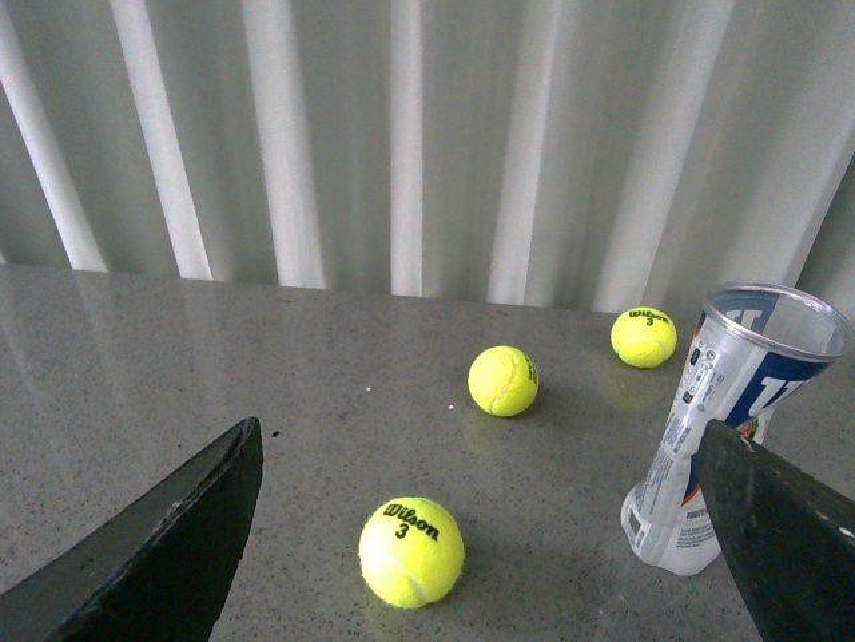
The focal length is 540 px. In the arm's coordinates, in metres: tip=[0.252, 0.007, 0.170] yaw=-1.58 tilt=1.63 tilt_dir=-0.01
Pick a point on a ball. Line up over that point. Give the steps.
Ball: pixel (412, 551)
Spot straight below the gripper: below the image
Error right in the image ~ -0.011 m
Error up in the image ~ 0.149 m
Image right, in the arm's axes = (cos(yaw), sin(yaw)) = (cos(-1.58), sin(-1.58)) = (-0.009, -1.000)
Image up, in the arm's axes = (-sin(yaw), cos(yaw)) = (1.000, -0.009)
Move = error right * image right + error up * image up = -0.011 * (-0.009, -1.000) + 0.149 * (1.000, -0.009) = (0.149, 0.010) m
Goal = tip + move = (0.252, 0.007) + (0.149, 0.010) = (0.401, 0.017) m
Length of the move = sqrt(0.149**2 + 0.010**2) = 0.149 m
Lined up before the move (within 0.02 m)? 0.149 >= 0.02, so no
